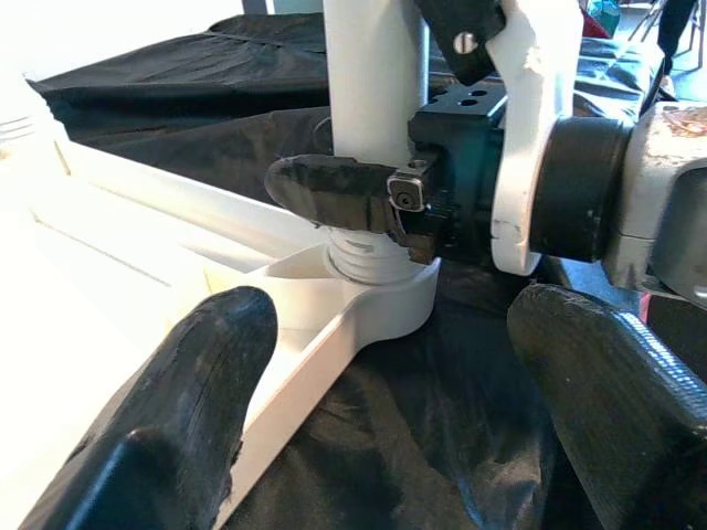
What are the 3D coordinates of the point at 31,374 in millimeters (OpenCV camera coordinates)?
(-128, 41, 177)

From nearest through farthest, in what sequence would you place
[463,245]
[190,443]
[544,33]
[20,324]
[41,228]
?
1. [190,443]
2. [544,33]
3. [463,245]
4. [20,324]
5. [41,228]

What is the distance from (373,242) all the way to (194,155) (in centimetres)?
21.2

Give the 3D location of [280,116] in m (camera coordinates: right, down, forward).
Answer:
(-0.060, -0.117, 0.346)

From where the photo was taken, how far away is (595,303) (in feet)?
0.266

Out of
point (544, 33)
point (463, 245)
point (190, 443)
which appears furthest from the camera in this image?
point (463, 245)

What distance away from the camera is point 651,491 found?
0.203 feet

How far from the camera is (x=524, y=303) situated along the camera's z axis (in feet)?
0.325

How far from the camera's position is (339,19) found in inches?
5.71

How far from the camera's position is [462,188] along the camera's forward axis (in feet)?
0.459

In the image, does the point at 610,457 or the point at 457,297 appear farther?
the point at 457,297

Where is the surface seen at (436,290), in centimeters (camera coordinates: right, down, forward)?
(3.8, 1.0, 21.9)

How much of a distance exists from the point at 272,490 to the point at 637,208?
13.6cm

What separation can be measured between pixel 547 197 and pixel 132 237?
0.640 ft

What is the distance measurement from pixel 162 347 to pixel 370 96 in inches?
4.37

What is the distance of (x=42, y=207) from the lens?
26.0 cm

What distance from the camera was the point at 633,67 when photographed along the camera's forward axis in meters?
0.445

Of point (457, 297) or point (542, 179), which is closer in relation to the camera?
point (542, 179)

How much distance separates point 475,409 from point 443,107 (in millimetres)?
106

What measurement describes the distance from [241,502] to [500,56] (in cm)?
15.1

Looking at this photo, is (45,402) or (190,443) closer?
(190,443)

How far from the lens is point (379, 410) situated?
16.9cm

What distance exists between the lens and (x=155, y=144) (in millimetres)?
339
